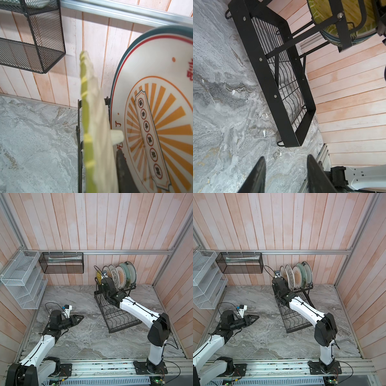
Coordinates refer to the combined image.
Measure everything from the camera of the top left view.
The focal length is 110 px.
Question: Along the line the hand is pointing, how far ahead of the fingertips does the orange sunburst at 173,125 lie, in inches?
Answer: 0.2 inches

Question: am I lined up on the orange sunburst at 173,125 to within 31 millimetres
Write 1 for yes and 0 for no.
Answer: 0

